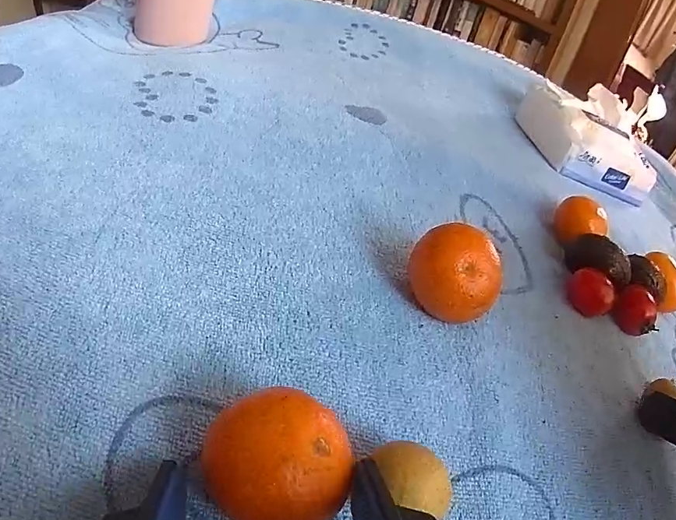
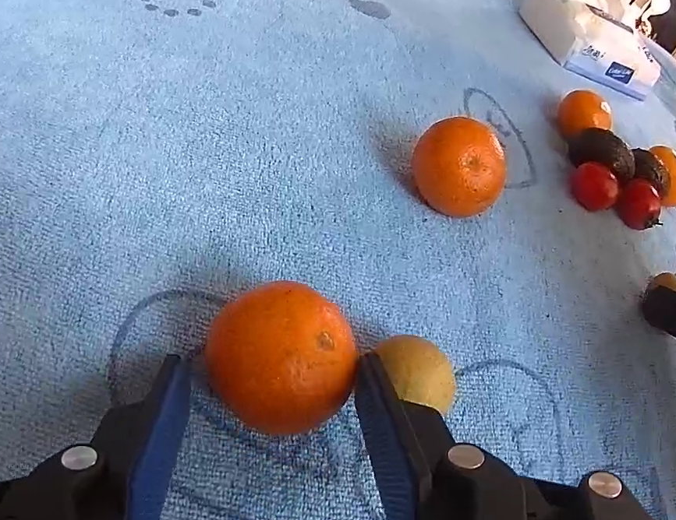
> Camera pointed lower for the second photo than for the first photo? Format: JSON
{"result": "yes"}
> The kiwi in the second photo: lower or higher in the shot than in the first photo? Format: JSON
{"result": "higher"}
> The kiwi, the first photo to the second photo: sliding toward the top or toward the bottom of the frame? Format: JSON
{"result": "toward the top"}
